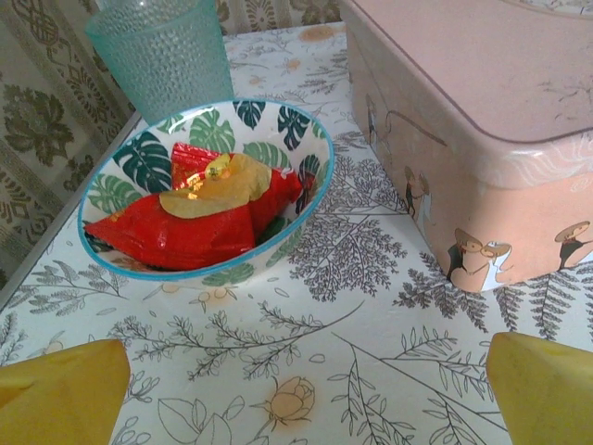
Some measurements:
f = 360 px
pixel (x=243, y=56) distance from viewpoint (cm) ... 38.1
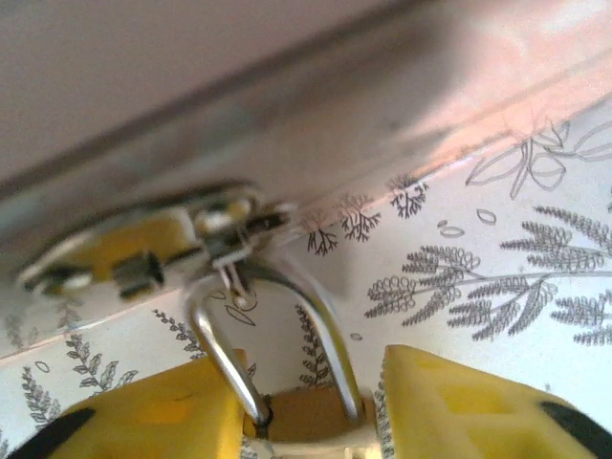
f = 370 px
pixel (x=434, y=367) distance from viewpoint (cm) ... 7.8
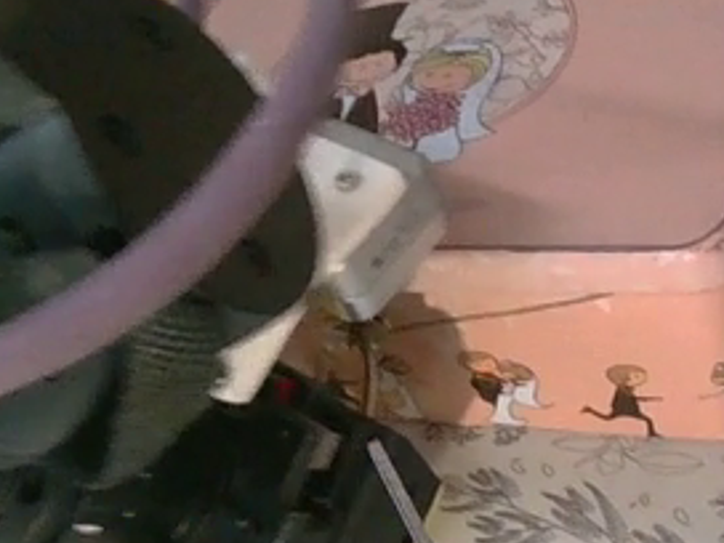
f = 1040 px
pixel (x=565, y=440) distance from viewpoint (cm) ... 33.9
